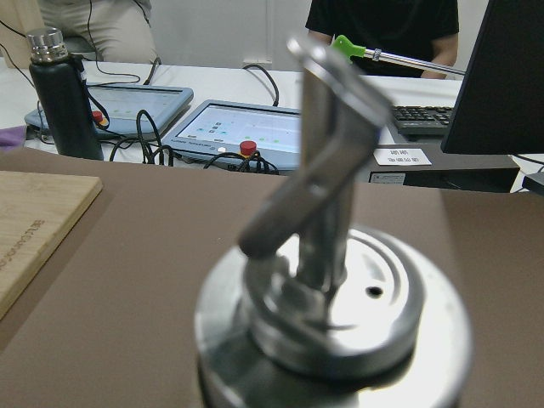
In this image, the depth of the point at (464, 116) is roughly 45.8 centimeters.
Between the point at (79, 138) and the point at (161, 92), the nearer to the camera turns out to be the point at (79, 138).
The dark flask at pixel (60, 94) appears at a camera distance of 60.7 centimeters.
